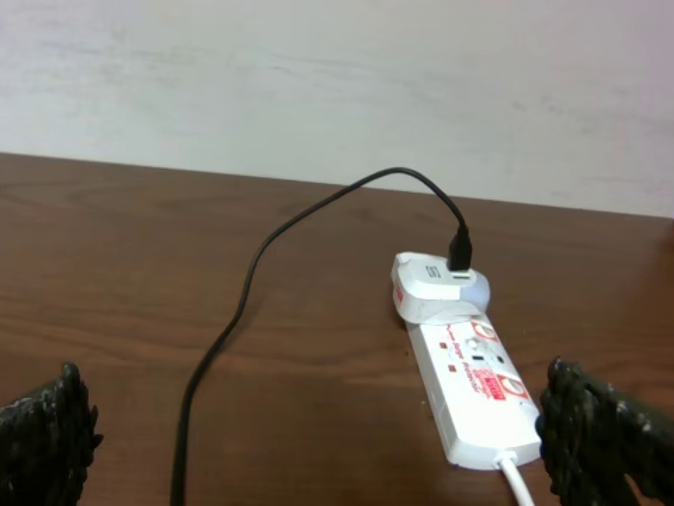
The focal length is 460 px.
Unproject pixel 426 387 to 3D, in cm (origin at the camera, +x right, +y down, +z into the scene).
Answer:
(6.4, 9.8, 33.7)

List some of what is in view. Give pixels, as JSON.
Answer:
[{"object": "cable", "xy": [232, 326]}]

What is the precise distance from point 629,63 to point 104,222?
2.133 ft

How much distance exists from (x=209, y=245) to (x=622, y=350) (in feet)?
1.292

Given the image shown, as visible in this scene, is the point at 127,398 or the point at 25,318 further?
the point at 25,318

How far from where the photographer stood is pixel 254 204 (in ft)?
1.831

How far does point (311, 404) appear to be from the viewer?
1.016 ft

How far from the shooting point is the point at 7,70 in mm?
529

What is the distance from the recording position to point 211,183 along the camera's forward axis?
596 millimetres

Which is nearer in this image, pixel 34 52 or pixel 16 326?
pixel 16 326

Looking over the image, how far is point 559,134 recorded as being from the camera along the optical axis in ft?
2.035

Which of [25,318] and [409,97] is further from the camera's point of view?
[409,97]

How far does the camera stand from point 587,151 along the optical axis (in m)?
0.635

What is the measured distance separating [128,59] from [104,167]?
14.6cm

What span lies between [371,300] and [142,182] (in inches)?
13.70

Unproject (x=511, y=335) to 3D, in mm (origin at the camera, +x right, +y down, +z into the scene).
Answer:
(151, 71, 406)

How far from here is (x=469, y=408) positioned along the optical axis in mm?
294

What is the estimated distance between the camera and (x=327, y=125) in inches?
23.36
